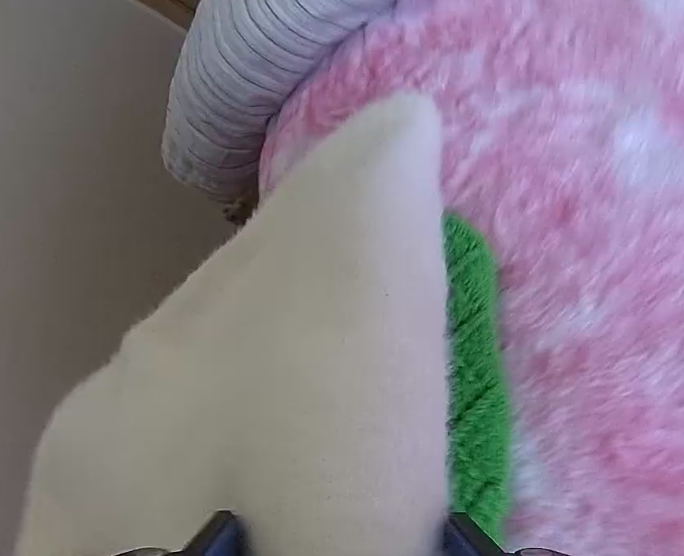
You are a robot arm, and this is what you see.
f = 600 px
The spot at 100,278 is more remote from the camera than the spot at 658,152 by 1.04 m.
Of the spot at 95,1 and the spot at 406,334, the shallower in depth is the spot at 406,334.
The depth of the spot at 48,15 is 1.48 m.
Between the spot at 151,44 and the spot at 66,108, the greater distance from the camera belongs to the spot at 151,44.
